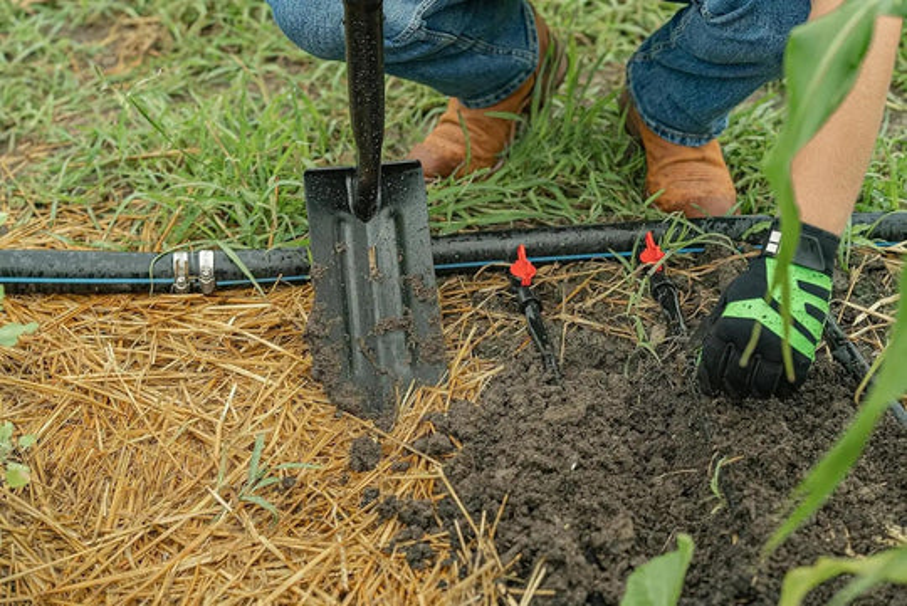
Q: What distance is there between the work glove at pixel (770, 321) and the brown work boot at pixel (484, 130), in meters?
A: 0.449 m
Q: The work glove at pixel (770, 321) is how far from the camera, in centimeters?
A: 107.3 cm
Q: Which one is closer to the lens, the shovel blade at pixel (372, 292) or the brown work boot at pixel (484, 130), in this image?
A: the shovel blade
